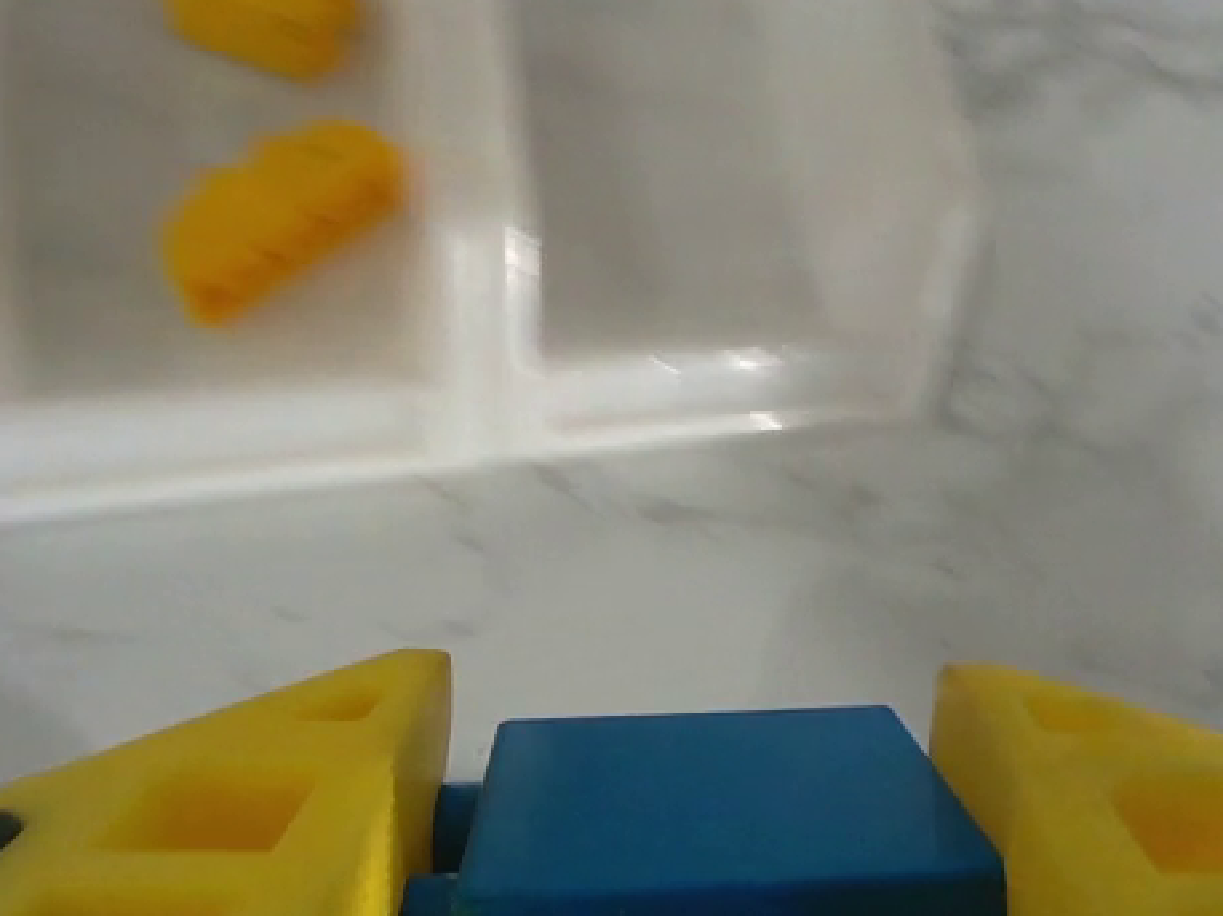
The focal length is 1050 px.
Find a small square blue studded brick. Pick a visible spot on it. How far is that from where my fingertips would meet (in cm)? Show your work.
Where the fingertips would meet: at (704, 714), depth ≈ 9.5 cm
Small square blue studded brick: at (706, 871), depth ≈ 7.1 cm
Ahead = object depth - fingertip depth = 7.1 - 9.5 = -2.4 cm
Right of the fingertips ≈ 0.0 cm
Down from the fingertips ≈ 0.3 cm
Straight-line distance = sqrt(ahead^2 + right^2 + down^2) = sqrt((-2.4)^2 + 0.0^2 + 0.3^2) = 2.4 cm
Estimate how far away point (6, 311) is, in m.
0.258
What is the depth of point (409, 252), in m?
0.293
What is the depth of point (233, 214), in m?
0.253
